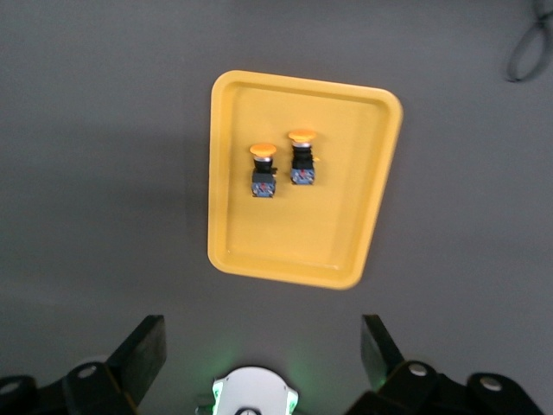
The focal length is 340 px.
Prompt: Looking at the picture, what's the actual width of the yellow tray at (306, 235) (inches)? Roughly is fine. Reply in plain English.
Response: The width across the yellow tray at (306, 235) works out to 10 inches.

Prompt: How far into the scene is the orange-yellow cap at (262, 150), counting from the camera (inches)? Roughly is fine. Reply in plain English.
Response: The camera is separated from the orange-yellow cap at (262, 150) by 20 inches.

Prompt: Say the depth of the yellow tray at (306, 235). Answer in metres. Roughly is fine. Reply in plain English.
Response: Measured from the camera, the yellow tray at (306, 235) is 0.58 metres away.

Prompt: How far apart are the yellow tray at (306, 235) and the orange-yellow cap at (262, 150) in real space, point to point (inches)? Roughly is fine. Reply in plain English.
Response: Between the yellow tray at (306, 235) and the orange-yellow cap at (262, 150), the distance is 7 inches.

